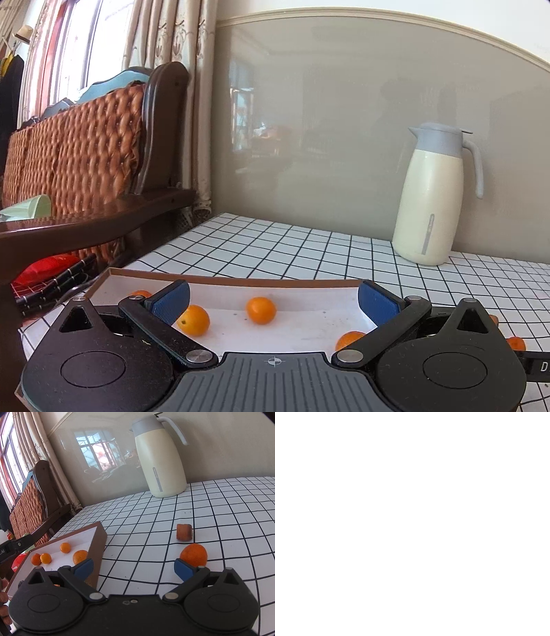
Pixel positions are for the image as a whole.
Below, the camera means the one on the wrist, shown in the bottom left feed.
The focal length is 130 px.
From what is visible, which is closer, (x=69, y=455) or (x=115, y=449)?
(x=115, y=449)

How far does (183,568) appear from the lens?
0.346 ft

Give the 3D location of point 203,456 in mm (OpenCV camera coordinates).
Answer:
(253, -264, 369)

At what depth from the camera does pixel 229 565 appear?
0.14m

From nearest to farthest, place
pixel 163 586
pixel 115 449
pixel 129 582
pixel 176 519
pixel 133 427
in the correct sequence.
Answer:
pixel 163 586 < pixel 129 582 < pixel 176 519 < pixel 133 427 < pixel 115 449

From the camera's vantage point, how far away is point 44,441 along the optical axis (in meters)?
0.48

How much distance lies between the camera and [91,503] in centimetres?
71.1

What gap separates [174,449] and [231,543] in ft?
1.00

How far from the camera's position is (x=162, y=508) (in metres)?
0.34

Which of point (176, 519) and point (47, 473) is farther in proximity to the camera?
point (47, 473)

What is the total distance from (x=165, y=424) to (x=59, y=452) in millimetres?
606

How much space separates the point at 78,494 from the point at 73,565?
0.56m

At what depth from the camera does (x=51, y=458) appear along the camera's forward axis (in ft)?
1.79

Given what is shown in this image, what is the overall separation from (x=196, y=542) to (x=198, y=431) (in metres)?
0.41

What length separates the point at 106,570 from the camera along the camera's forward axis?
0.23 meters

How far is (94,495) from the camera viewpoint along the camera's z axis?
66.9 cm

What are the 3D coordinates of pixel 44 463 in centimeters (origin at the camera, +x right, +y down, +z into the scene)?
(-52.9, -38.6, 54.3)
